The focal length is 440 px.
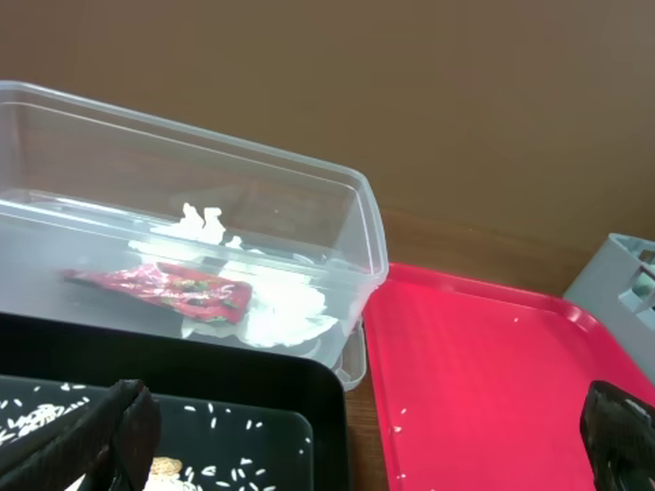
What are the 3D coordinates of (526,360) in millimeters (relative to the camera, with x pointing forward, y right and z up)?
(413, 193, -112)

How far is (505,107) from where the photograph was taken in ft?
1.916

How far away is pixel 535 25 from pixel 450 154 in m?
0.191

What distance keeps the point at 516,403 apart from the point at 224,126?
1.511ft

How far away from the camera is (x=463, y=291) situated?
0.487 metres

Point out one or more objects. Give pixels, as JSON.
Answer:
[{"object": "tub", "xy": [341, 233]}]

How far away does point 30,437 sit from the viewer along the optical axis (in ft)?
0.236

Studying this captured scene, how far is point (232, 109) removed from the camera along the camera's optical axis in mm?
567

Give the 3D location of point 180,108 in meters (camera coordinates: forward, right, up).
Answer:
(0.563, -0.179, 0.169)

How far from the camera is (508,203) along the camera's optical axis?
662 millimetres

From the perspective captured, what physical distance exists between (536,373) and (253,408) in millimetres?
268

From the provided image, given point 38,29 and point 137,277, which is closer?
point 137,277

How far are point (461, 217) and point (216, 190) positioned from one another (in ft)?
1.290

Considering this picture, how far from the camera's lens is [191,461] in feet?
0.836

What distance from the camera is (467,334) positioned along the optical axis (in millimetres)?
425

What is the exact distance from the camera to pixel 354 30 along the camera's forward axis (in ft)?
1.721

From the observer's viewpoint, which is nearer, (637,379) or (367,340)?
(367,340)

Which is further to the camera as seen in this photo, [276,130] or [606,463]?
[276,130]
